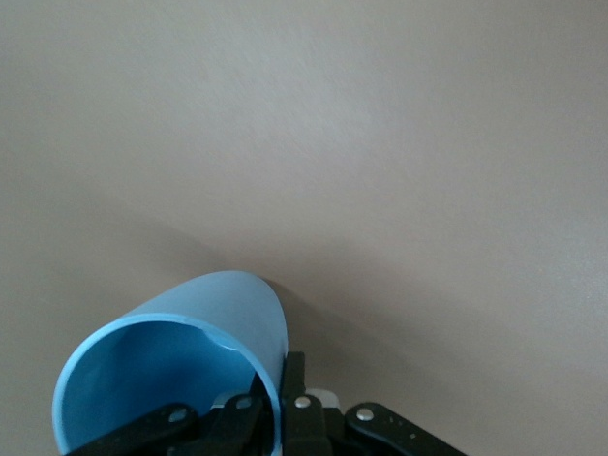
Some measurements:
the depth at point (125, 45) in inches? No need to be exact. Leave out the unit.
9
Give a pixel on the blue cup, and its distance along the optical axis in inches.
(177, 369), 7 inches
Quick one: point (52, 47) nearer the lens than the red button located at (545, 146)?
No red button in this image
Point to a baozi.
Can't see any baozi
